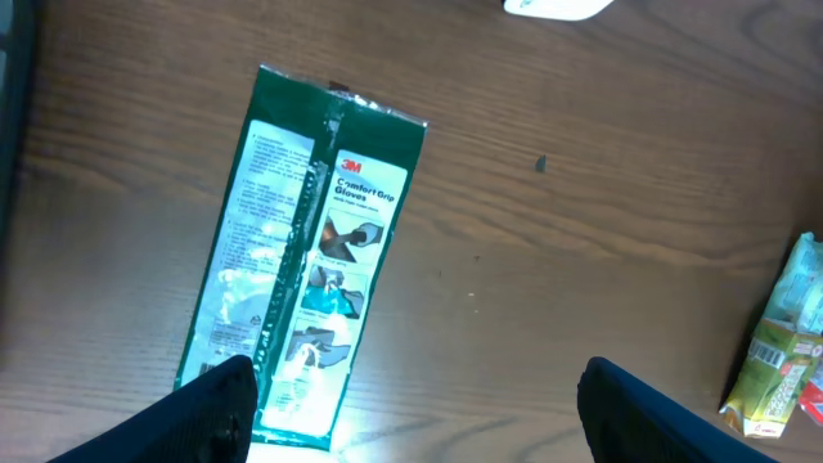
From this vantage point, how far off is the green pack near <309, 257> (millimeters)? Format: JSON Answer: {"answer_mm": 337}
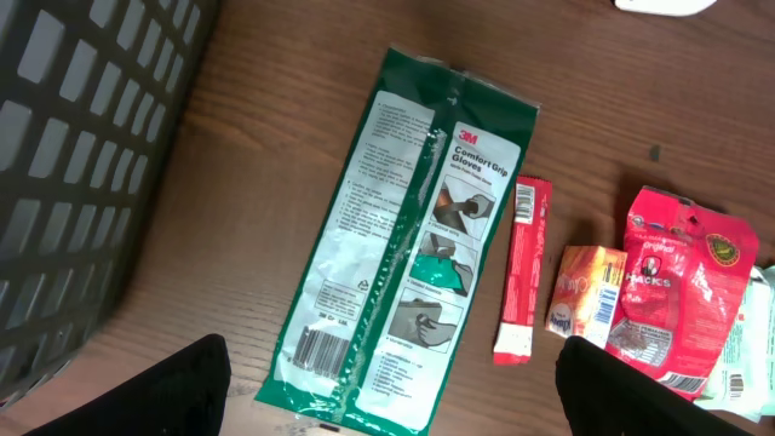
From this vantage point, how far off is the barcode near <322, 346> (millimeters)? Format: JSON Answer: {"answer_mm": 300}
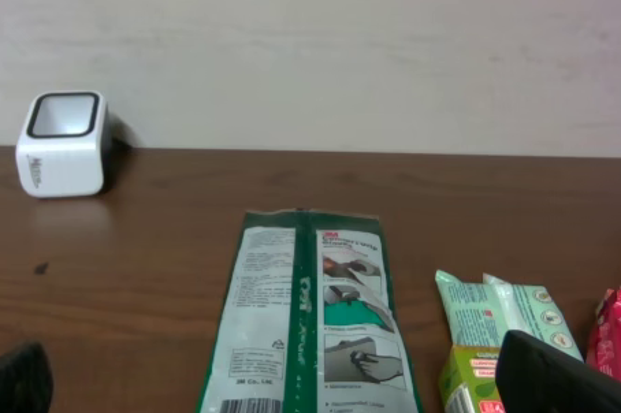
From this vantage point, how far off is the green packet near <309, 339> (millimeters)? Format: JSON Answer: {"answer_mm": 299}
